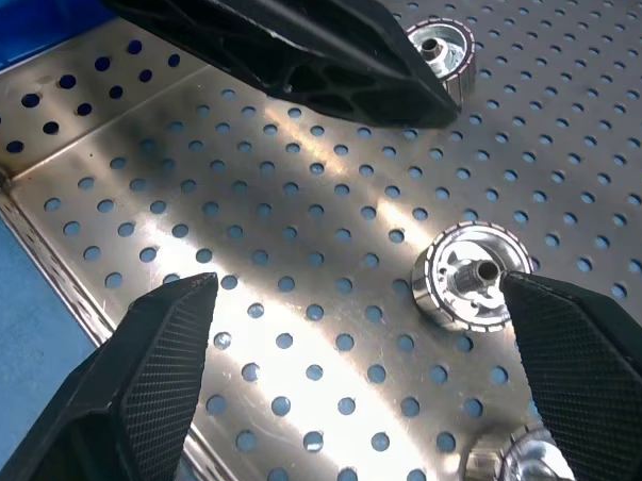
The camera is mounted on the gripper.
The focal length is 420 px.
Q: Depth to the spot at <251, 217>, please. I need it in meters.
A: 0.17m
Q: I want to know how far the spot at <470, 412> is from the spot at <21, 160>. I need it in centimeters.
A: 20cm
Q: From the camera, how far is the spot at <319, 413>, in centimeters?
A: 14cm
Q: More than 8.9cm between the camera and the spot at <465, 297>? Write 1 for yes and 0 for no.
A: 1
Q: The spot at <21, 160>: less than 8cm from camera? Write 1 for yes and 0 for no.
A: 0
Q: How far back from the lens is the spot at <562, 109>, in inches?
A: 9in
